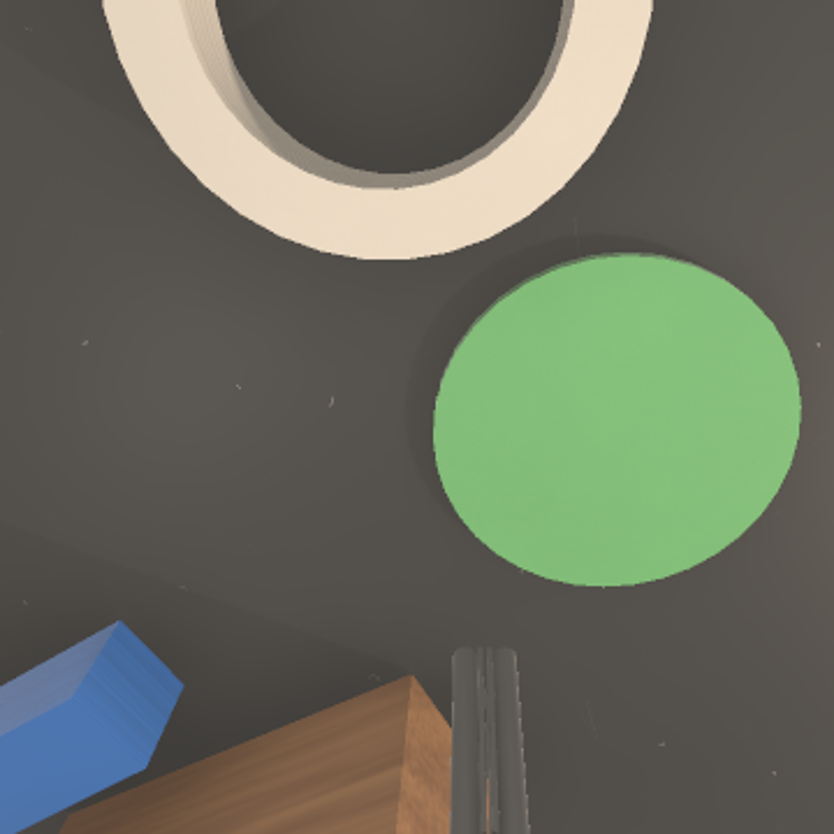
how much do we shift the wrist sideways to center the fingers on the block near column 45, row 737
Measure in metres. Round it. Count right as positive. -> -0.12
Does the coaster near column 617, row 420 lie closer than 0.2 meters to the tips of the claw? -> yes
Looking at the wrist feed, should the fingers be moved up or down to point at point column 144, row 195? -> up
